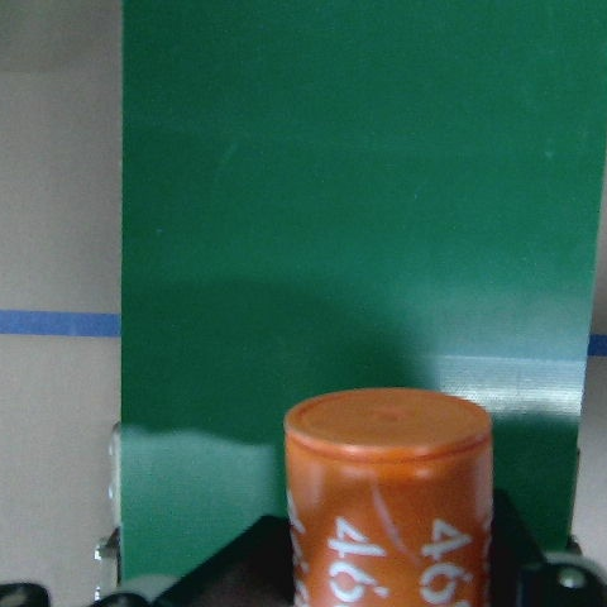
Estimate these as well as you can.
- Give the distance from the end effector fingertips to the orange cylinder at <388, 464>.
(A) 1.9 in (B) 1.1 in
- A
